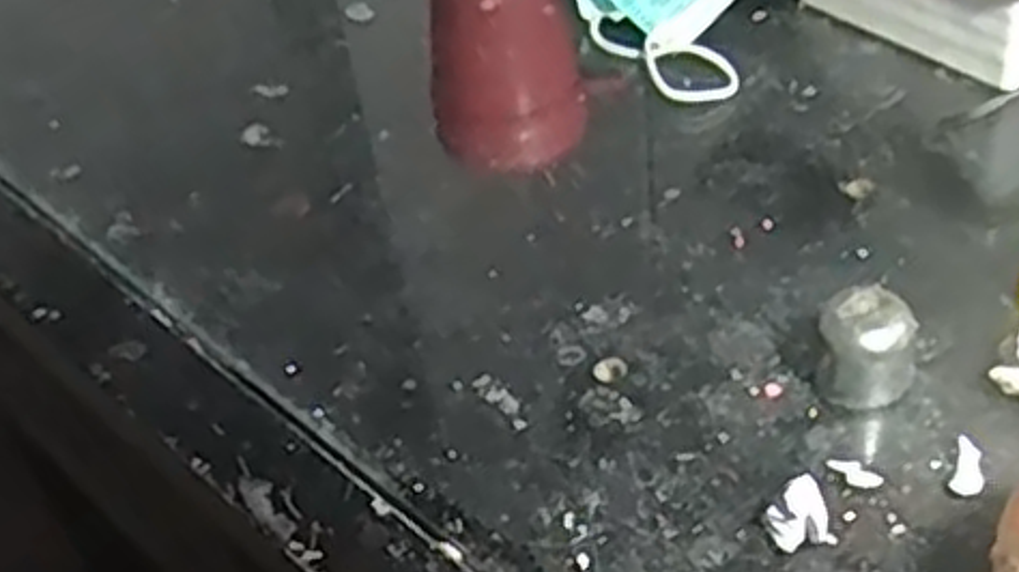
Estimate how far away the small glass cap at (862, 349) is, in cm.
40.8
